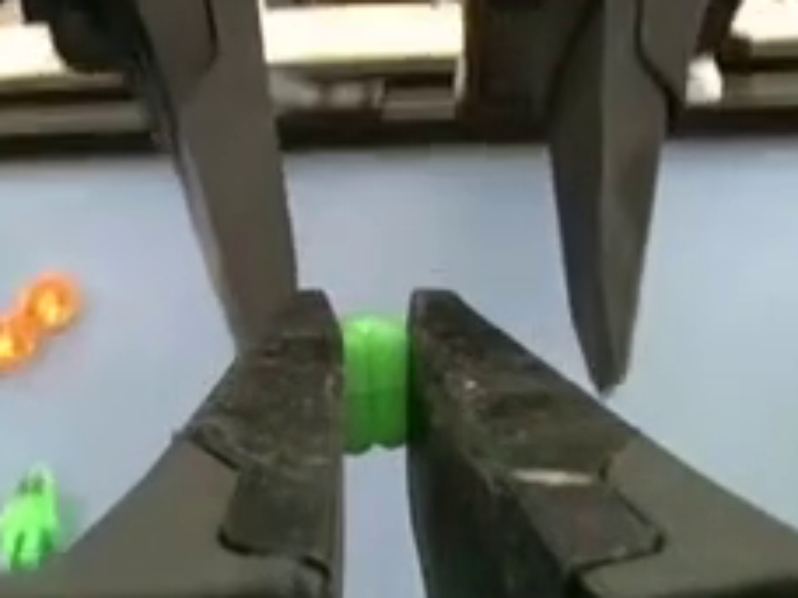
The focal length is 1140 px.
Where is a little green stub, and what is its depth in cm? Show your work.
Position in the image: (376, 344)
Edges: (376, 319), (376, 445)
Size in pixels = 445 - 319 = 126 px
True size ≈ 1.1 cm
Distance = focal length * true size / size in pixels = 1140 * 1.1 / 126 = 10.0 cm
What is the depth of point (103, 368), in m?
0.42
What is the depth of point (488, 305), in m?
0.42
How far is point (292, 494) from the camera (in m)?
0.07
